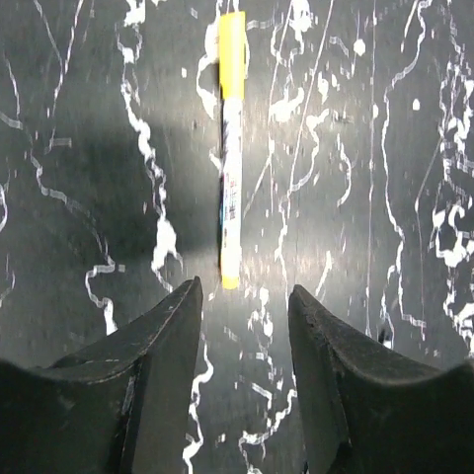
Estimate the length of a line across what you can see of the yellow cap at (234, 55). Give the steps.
Actual size: about 1.2 cm
Edge pixels: (219, 55), (244, 55)
Size in the image = 244 - 219 = 25 px
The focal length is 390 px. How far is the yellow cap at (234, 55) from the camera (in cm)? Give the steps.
Distance = focal length * actual size / size in the image = 390 * 1.2 / 25 = 18.7 cm
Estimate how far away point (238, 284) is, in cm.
23.3
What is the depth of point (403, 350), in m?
0.268
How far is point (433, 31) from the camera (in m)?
0.221
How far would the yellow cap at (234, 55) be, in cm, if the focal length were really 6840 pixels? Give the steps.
Distance = focal length * actual size / size in the image = 6840 * 1.2 / 25 = 328.3 cm
